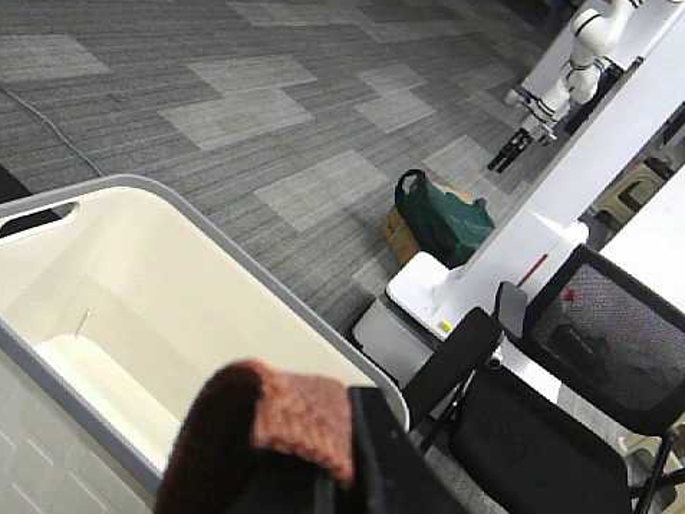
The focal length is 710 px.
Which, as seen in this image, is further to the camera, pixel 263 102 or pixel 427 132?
pixel 427 132

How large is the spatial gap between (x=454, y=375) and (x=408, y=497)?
143.7 cm

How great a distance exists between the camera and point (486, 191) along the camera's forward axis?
399.5 cm

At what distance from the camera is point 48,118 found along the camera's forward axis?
2366mm

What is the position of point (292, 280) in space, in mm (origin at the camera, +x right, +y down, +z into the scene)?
(-171, 81, 2410)

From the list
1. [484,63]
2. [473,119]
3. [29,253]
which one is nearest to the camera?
[29,253]

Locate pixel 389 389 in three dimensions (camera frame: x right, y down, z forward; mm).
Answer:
(44, 122, 654)

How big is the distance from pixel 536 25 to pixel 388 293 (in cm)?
657.3

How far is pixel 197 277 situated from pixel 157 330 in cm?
8.1

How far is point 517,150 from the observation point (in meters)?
2.06

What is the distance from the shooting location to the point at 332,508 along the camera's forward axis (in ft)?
0.27

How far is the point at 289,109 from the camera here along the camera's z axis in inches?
135.02

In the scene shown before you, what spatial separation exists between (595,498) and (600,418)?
1.35 m

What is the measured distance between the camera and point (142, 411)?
732mm

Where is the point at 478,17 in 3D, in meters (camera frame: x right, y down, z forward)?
(1.391, -2.439, 7.259)

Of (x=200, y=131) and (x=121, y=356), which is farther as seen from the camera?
(x=200, y=131)

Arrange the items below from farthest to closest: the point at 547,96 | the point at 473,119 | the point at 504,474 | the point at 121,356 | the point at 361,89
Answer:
the point at 473,119 → the point at 361,89 → the point at 547,96 → the point at 504,474 → the point at 121,356

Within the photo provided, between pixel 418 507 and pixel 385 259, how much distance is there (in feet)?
9.10

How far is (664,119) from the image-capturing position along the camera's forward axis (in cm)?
178.3

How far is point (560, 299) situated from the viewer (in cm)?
174.6

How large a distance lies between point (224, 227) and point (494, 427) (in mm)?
1235

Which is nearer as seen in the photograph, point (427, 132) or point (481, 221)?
point (481, 221)

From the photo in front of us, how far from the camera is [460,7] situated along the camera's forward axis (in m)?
7.14
